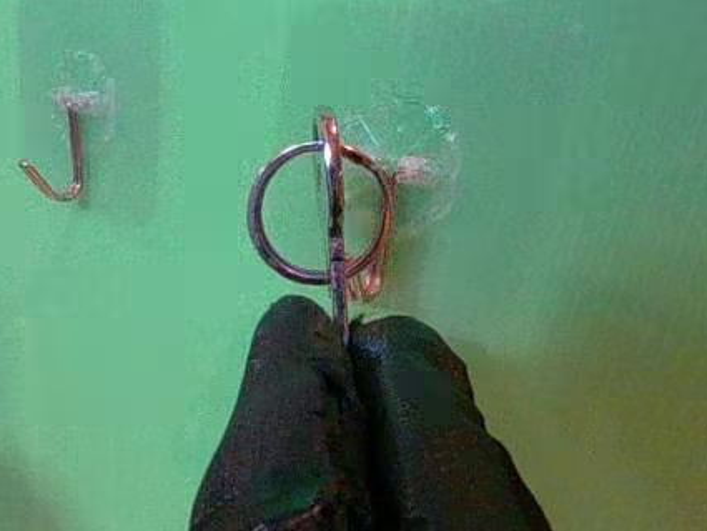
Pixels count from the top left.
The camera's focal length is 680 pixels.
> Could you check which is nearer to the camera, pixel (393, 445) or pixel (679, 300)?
Pixel (393, 445).
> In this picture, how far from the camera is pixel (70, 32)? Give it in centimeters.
15.7 centimeters.
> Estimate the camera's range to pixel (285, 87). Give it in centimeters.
13.0 centimeters.
